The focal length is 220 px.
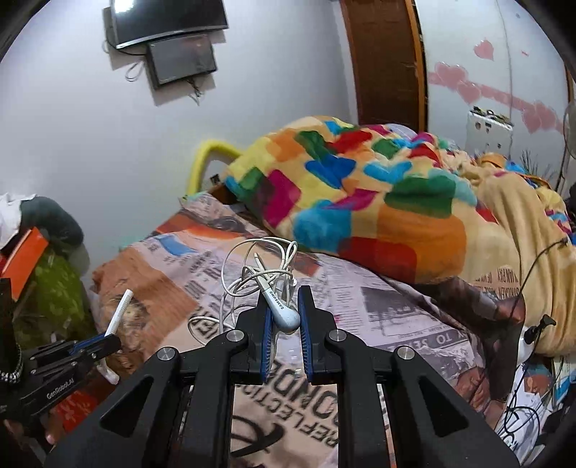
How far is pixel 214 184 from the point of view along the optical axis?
140.4 centimetres

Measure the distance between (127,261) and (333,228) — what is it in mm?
514

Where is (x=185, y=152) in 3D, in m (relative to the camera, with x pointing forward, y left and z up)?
(1.166, 0.574, 0.512)

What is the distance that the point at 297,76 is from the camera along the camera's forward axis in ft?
5.132

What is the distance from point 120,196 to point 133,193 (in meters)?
0.080

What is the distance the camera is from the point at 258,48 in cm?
118.6

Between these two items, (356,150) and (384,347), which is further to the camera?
(356,150)

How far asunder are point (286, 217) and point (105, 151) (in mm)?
1010

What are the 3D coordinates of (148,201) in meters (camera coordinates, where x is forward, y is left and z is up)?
(1.097, 0.762, 0.214)

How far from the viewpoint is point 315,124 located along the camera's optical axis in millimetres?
812

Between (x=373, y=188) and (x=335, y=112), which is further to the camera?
(x=335, y=112)

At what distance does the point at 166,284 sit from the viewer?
0.441 metres

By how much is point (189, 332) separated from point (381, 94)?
9.145 feet

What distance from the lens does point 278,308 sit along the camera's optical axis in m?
0.103

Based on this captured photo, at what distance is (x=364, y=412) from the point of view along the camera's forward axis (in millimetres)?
44

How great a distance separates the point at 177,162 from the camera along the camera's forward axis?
1.151 meters

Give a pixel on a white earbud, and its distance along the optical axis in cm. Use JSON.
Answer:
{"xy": [284, 315], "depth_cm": 10.1}

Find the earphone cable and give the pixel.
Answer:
[252,273]

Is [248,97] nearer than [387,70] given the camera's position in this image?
Yes
